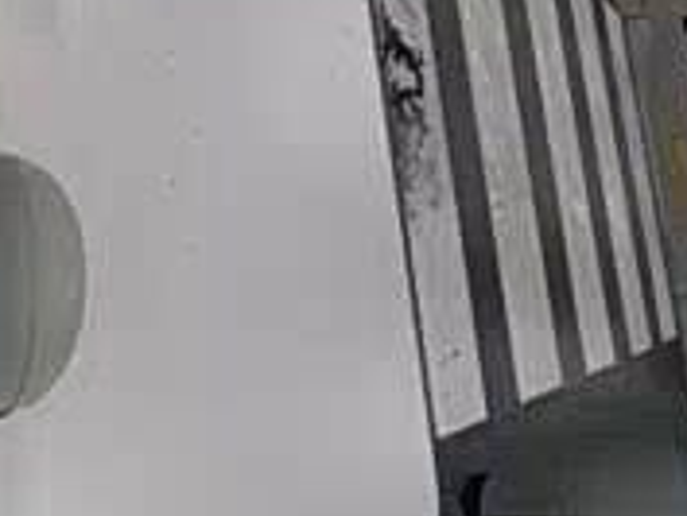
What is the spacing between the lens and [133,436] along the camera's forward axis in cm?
31.4

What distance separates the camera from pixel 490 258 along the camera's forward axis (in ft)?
9.923

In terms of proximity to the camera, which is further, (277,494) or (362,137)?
(362,137)

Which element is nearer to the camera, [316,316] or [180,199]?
[180,199]

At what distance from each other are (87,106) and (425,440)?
0.311 meters

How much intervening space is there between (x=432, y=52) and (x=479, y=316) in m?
0.883

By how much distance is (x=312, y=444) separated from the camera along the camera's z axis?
423 millimetres

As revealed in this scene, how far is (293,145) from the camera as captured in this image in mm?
446

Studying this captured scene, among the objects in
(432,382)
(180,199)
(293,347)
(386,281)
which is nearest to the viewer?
(180,199)

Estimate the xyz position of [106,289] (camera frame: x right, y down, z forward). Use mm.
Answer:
(-90, 12, 311)

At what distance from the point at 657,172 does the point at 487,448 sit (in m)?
4.226

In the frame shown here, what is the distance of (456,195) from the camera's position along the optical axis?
9.332 feet

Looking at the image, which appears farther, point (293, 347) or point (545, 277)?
point (545, 277)

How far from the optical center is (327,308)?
1.491 feet

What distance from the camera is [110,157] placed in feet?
1.063

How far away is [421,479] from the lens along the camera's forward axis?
1.717 feet

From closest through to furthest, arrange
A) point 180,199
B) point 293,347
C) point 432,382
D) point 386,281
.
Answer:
point 180,199, point 293,347, point 386,281, point 432,382

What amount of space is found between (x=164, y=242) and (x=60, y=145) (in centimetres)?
6.5

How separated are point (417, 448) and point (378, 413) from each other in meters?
0.052

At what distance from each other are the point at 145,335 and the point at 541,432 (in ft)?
10.055

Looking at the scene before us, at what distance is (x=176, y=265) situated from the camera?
13.80 inches

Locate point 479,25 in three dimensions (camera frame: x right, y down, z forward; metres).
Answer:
(0.506, -0.900, 3.348)

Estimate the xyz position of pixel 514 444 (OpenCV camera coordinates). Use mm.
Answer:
(547, 616, 2942)
